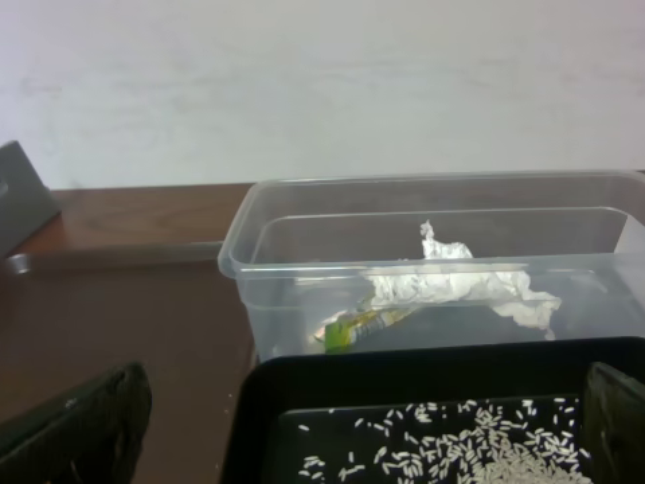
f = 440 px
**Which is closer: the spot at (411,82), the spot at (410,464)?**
spot at (410,464)

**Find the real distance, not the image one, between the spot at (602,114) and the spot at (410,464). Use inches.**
20.8

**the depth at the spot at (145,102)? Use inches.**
23.2

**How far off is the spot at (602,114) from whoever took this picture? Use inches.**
21.5

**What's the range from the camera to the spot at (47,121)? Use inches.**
24.1

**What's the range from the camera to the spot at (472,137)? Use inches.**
22.7

